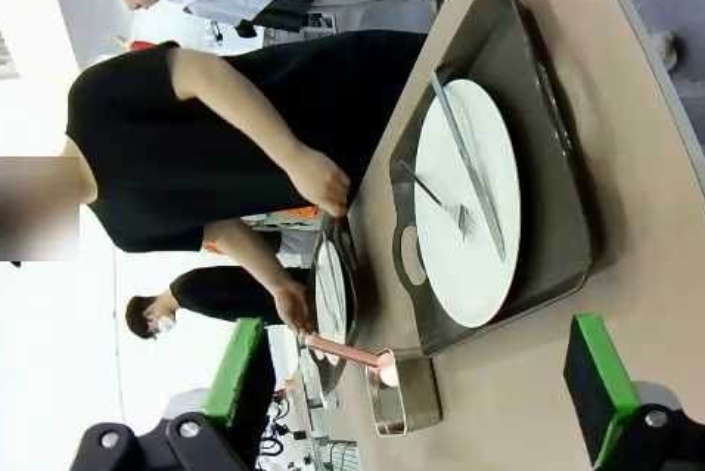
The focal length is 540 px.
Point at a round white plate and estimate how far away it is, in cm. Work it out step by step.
Position in the image: (469, 278)
Endpoints: (467, 81), (467, 327)
Apparent size = 327 - 81 = 246 px
True size: about 25.2 cm
Distance from the camera = focal length * true size / apparent size = 540 * 25.2 / 246 = 55.3 cm
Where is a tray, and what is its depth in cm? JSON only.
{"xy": [496, 49], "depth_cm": 50.6}
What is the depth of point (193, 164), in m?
0.939
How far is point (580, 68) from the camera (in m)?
0.399
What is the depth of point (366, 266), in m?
1.023
